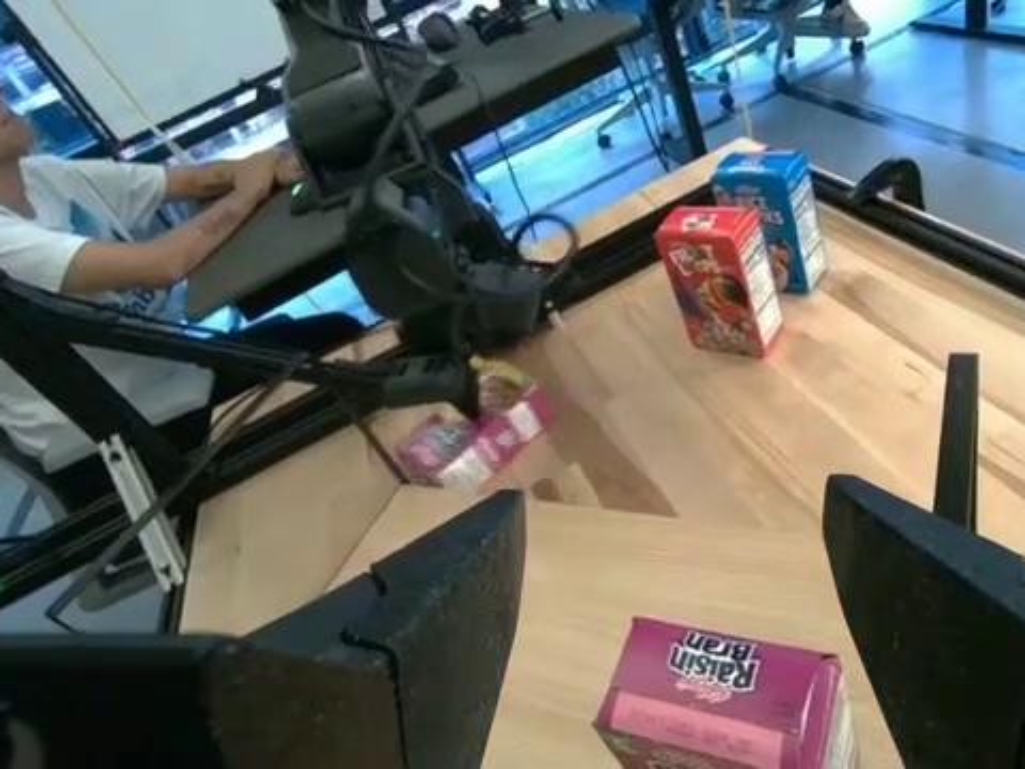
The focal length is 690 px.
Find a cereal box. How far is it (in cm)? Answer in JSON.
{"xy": [727, 695], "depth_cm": 21.4}
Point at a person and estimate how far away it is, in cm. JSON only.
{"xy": [43, 195], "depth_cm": 112.9}
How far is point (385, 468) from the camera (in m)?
0.647
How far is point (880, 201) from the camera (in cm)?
67.9
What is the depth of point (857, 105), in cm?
299.1
